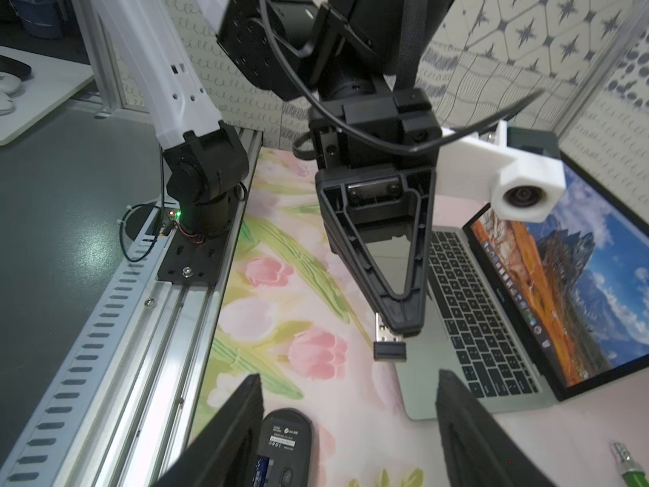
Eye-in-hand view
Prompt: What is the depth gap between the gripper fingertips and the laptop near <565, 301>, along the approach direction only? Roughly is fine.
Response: Approx. 25 cm.

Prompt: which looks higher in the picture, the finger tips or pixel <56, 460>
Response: The finger tips.

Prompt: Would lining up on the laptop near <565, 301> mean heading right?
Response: Yes.

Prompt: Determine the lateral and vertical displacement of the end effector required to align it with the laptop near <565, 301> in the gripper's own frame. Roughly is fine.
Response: Right by 30 cm; down by 18 cm.

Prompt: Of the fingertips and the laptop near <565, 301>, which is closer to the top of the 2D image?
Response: The laptop near <565, 301>.

